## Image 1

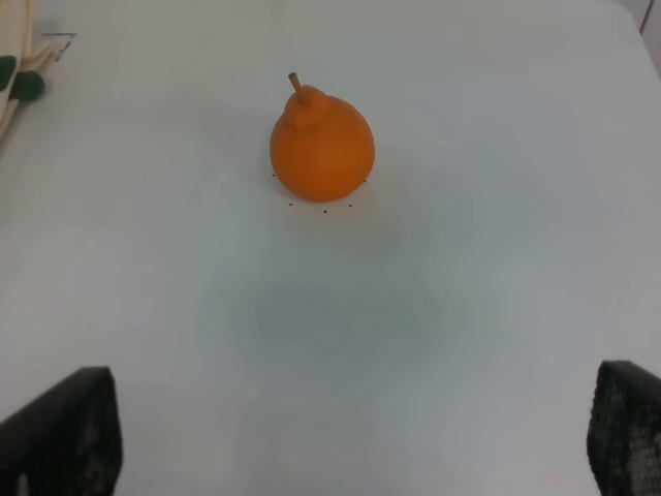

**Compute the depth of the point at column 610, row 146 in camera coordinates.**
0.47 m

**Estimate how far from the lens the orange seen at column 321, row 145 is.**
0.40 m

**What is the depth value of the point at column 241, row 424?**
0.34 m

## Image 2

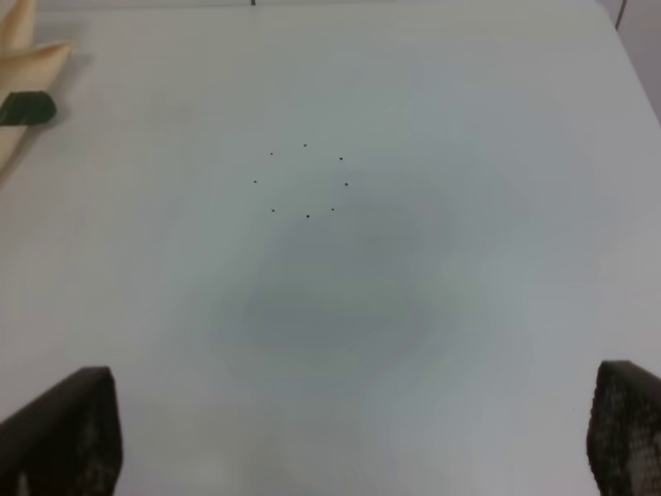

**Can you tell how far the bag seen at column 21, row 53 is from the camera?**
0.53 m

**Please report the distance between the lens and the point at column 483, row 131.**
0.49 m

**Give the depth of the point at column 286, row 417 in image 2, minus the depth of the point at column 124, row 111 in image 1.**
-0.17 m

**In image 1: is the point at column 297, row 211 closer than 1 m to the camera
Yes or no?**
yes

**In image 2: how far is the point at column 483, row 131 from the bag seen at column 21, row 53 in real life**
0.39 m

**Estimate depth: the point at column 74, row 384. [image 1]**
0.11 m

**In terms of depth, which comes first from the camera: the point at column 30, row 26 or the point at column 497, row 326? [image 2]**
the point at column 497, row 326

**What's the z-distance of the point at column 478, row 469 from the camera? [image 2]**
0.32 m

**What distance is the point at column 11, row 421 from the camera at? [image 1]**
0.09 m

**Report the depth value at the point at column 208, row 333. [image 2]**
0.38 m

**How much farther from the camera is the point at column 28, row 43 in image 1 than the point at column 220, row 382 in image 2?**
0.19 m

